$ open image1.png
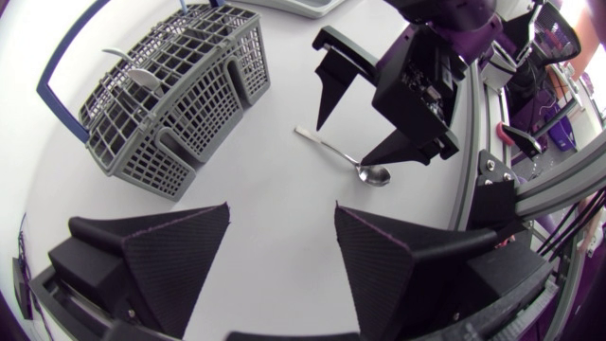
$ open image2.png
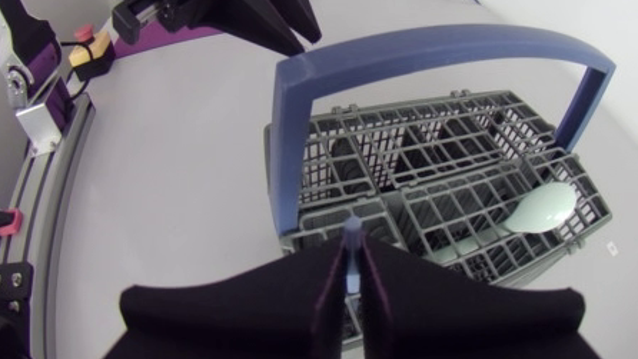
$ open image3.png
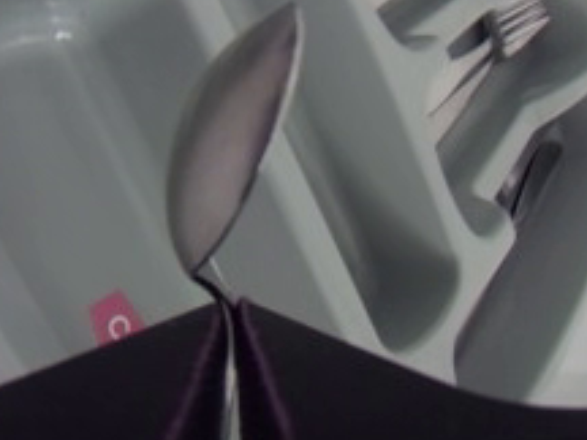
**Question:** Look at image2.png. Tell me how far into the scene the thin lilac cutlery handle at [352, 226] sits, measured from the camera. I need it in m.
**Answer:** I'd estimate 0.103 m.

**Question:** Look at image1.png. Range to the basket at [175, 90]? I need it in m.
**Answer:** About 0.155 m.

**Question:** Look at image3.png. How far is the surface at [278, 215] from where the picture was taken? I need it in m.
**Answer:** I'd say 0.141 m.

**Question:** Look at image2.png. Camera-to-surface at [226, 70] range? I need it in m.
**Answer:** Estimated at 0.467 m.

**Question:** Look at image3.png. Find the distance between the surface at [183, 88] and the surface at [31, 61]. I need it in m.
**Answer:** Estimated: 0.037 m.

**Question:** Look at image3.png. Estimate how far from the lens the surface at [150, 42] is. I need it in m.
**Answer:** That's 0.132 m.

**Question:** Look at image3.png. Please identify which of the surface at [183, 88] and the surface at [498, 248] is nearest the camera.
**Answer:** Looks like the surface at [183, 88].

